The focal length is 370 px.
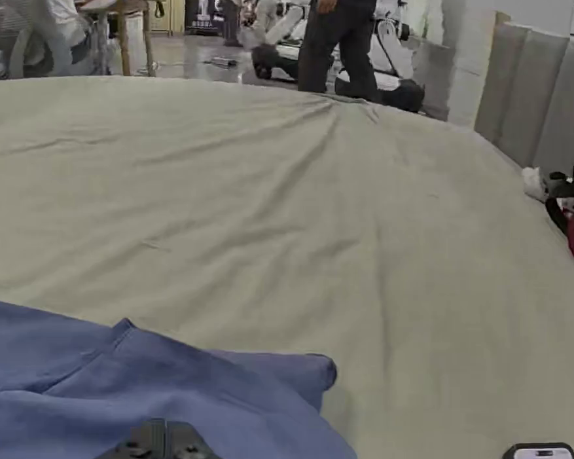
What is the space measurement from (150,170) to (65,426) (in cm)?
36.6

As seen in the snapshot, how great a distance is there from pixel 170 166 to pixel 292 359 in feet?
1.104

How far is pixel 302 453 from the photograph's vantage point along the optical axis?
164 mm

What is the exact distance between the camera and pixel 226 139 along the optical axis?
591 millimetres

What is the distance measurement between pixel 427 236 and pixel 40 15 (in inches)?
55.63

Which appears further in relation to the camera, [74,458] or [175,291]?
[175,291]

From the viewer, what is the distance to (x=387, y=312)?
31.8cm

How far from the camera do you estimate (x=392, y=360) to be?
27.3cm

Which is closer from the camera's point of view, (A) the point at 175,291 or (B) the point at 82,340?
(B) the point at 82,340

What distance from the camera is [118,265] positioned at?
29.4 cm

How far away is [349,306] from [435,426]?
122 millimetres

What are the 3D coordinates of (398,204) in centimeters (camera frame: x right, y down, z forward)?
(15.3, -3.4, 50.3)

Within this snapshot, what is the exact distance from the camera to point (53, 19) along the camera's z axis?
3.576ft

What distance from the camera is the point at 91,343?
0.615 ft

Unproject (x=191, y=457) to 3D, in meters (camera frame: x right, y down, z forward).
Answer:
(-0.020, 0.056, 0.078)

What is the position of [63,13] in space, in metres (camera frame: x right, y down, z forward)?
(-0.825, -0.913, 1.159)

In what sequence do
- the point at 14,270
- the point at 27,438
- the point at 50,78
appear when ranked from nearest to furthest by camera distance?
the point at 27,438, the point at 14,270, the point at 50,78

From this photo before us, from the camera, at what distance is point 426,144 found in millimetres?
800

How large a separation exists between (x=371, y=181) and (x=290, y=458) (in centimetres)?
44.8

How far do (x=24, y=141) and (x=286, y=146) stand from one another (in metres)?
0.433

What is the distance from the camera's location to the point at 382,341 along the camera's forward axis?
0.944ft

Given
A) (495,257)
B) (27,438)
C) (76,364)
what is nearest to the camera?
(27,438)

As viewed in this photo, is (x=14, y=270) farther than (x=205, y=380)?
Yes
